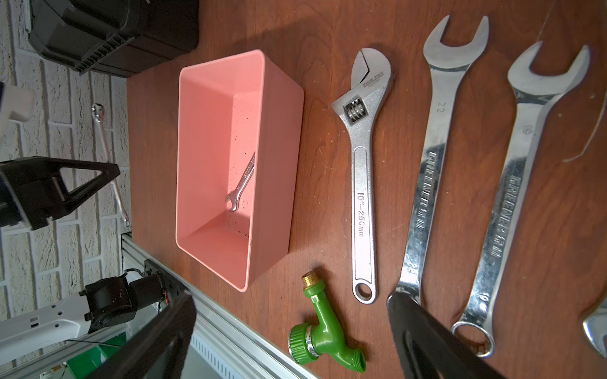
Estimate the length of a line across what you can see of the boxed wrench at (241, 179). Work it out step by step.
Actual size ≈ 8.6 cm
Edge pixels: (231, 203), (252, 154)
Size in the image = √((252 − 231)² + (203 − 154)²) = 53 px
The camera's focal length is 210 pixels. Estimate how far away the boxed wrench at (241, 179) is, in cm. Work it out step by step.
Depth = focal length × actual size / size in the image = 210 × 8.6 / 53 = 34.1 cm
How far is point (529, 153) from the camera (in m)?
0.149
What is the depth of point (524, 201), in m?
0.156
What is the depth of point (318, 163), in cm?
25.7
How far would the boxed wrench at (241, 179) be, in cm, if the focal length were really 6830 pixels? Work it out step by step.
Depth = focal length × actual size / size in the image = 6830 × 8.6 / 53 = 1108.3 cm
